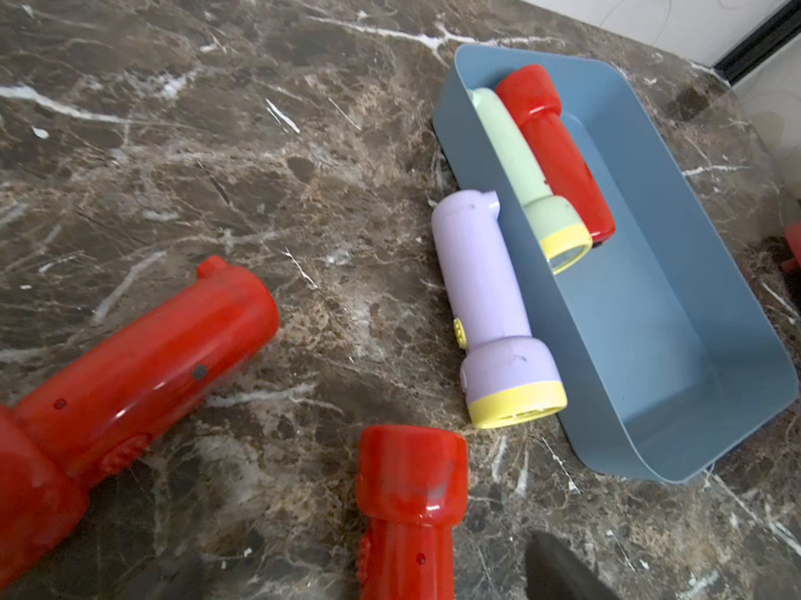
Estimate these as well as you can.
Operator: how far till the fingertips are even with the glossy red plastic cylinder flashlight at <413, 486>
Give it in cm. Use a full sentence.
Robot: Moving straight along its axis, the tool tip reaches the level of the glossy red plastic cylinder flashlight at <413, 486> after 4.3 centimetres.
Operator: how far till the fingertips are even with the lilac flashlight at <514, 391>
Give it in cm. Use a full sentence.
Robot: Moving straight along its axis, the tool tip reaches the level of the lilac flashlight at <514, 391> after 8.4 centimetres.
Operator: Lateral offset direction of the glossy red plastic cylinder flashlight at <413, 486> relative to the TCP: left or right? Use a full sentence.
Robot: Measured against the claw, the glossy red plastic cylinder flashlight at <413, 486> lies right.
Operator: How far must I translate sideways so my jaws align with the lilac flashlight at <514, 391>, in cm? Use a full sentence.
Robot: The sideways correction needed to align the end effector with the lilac flashlight at <514, 391> is 6.8 centimetres to the right.
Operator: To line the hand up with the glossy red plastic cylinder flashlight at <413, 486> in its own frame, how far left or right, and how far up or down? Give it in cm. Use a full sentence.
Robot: The alignment correction needed for the glossy red plastic cylinder flashlight at <413, 486> in the gripper frame is 1.8 centimetres to the right and 2.5 centimetres down.
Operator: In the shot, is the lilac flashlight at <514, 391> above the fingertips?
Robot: Yes.
